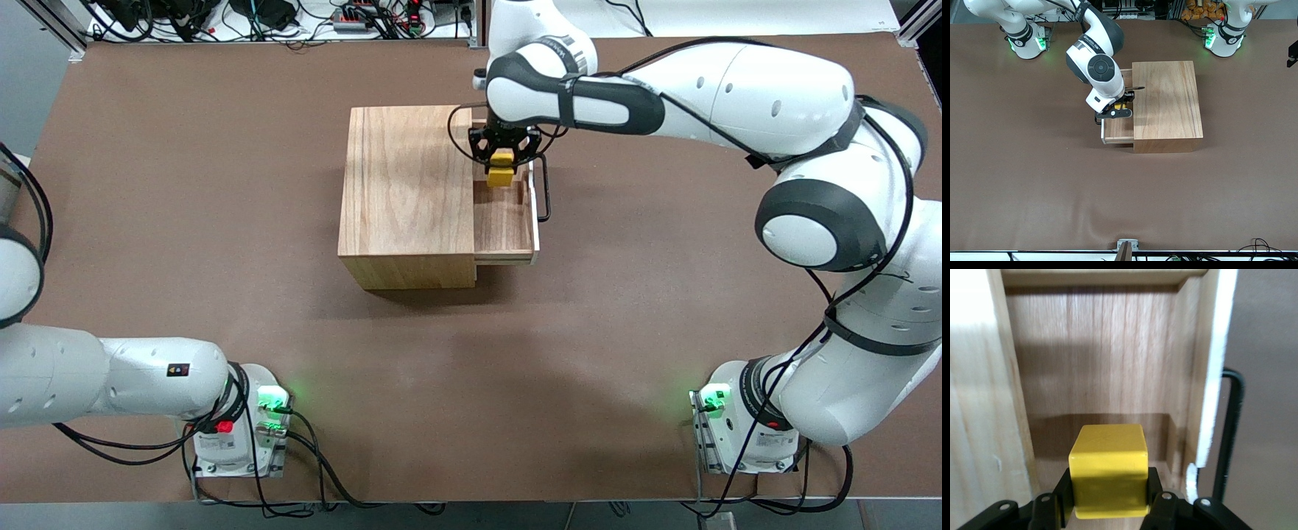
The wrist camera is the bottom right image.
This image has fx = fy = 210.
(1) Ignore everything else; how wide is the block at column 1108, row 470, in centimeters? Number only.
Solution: 5.0
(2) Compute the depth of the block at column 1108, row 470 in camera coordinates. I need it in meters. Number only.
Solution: 0.132
